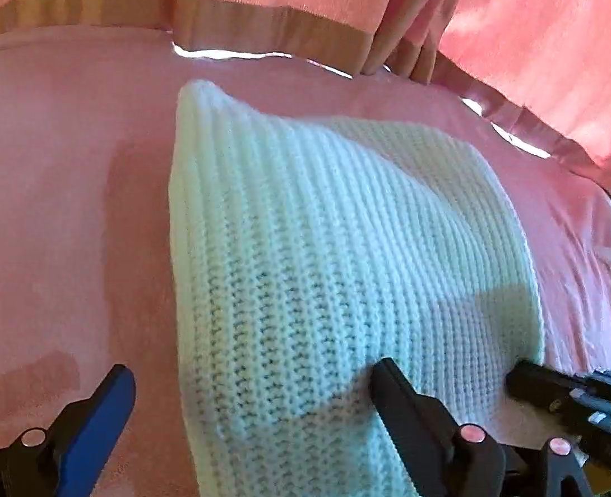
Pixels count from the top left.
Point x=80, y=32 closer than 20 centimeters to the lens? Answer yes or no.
no

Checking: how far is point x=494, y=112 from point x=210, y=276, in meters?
Roughly 0.690 meters.

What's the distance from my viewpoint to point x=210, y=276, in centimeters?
13.8 centimeters from the camera.

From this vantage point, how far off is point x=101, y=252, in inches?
Roughly 6.7 inches.

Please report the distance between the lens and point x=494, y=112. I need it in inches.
The camera is 23.3 inches from point x=494, y=112.

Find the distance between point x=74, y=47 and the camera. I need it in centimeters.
Looks like 30.4 centimeters.

